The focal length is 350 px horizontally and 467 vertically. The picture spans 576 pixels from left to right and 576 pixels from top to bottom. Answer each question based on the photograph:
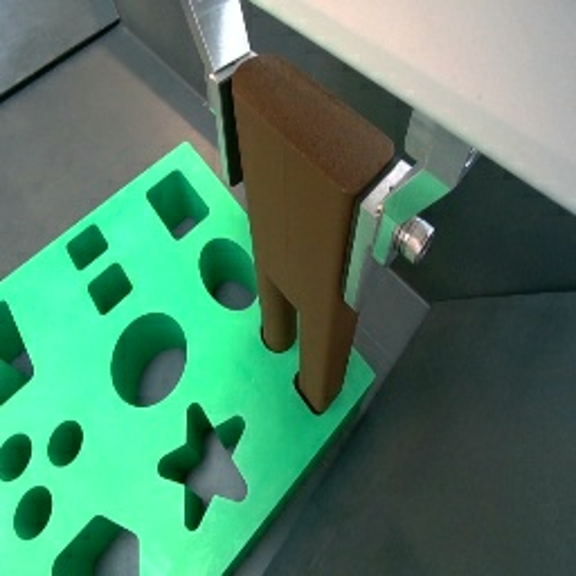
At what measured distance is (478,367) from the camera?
22.8 cm

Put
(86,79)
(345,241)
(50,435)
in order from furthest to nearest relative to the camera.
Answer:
(86,79) → (50,435) → (345,241)

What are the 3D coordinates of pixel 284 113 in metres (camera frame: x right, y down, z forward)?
(0.001, -0.044, 0.118)

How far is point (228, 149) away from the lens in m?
0.154

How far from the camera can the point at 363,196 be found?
0.349ft

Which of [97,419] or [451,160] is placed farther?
[97,419]

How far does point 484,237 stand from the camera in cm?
25.2

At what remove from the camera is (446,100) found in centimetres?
7.0

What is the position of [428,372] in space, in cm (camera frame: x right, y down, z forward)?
(10.7, 4.6, 25.5)

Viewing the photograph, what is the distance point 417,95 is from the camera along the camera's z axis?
0.243ft

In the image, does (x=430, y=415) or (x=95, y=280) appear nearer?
(x=430, y=415)

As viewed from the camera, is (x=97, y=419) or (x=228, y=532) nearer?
(x=228, y=532)

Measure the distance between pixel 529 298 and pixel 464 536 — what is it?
13.5cm

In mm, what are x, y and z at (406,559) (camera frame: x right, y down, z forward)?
(64, 105, 180)

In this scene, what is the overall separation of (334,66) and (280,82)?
17.5 centimetres

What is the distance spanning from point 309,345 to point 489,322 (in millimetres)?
149

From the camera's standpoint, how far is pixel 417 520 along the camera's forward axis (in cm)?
18.9

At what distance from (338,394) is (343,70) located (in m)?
0.185

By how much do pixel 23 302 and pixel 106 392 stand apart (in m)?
0.093

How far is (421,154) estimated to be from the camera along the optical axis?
0.311 ft

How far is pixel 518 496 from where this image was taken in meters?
0.166

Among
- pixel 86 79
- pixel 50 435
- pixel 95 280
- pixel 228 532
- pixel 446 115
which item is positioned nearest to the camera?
pixel 446 115

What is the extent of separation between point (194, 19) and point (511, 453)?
0.693 ft
